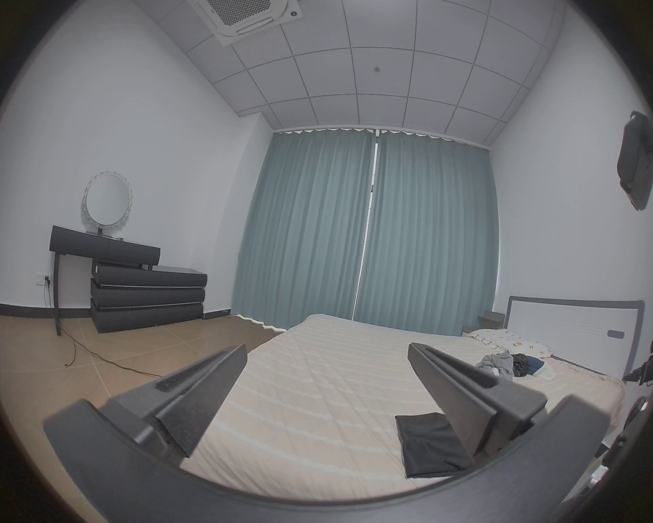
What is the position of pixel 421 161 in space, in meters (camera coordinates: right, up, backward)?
(1.244, 1.296, -1.916)

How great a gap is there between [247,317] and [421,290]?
7.125 feet

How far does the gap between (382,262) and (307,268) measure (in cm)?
85.6

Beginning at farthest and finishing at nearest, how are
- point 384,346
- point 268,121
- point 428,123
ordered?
point 268,121
point 428,123
point 384,346

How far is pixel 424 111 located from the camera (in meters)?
1.538

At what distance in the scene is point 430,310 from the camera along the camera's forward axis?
5.714ft

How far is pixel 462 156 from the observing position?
178.7cm

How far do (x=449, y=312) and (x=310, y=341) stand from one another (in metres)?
1.665

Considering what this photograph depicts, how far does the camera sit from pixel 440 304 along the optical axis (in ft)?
5.652

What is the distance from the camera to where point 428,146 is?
1911 millimetres

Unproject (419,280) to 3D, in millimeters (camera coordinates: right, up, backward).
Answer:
(1039, -204, -1802)

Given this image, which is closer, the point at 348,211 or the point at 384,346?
the point at 384,346

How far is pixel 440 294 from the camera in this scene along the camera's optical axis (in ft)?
5.693

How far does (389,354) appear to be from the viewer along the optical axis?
0.896 meters

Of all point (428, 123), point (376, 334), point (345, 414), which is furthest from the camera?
point (428, 123)

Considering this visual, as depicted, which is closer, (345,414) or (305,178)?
(345,414)

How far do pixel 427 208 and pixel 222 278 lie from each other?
2642mm

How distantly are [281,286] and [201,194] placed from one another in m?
1.553

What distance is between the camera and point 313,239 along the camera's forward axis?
6.843 ft

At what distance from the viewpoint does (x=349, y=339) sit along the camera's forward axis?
42.45 inches

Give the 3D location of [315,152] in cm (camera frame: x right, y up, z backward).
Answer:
(-14.0, 153.0, -224.3)

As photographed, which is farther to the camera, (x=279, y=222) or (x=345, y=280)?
(x=279, y=222)

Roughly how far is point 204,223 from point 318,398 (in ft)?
7.437
